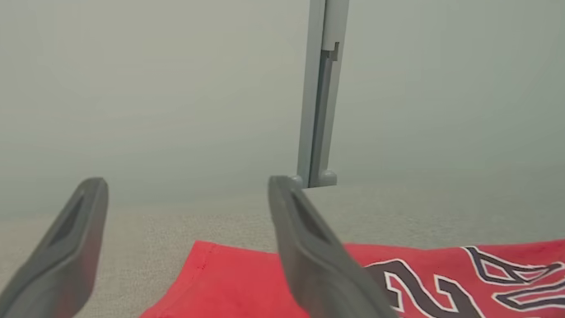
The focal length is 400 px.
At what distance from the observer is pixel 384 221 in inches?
18.12

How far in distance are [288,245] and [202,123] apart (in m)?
0.665

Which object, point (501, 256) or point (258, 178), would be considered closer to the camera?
point (501, 256)

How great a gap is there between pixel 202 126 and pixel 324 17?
293 mm

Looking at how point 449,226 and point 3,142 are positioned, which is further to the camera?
point 3,142

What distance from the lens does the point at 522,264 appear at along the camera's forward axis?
13.14 inches

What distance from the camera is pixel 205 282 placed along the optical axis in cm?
29.3

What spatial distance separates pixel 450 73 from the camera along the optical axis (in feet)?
2.903

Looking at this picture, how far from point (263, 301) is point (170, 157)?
1.686ft

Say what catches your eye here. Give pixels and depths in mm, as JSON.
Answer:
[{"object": "jersey", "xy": [494, 310], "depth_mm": 285}]

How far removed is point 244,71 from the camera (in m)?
0.725

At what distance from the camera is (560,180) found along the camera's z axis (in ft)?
1.988

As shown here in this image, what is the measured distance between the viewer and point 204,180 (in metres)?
0.779

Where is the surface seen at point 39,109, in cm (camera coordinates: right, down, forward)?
(-40.4, -8.3, 61.3)

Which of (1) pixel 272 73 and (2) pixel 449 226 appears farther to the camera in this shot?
(1) pixel 272 73

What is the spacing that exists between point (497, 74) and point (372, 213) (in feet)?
1.981

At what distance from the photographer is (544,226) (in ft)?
1.544

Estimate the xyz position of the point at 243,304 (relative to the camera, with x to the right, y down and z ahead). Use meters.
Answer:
(-0.026, 0.097, 0.269)
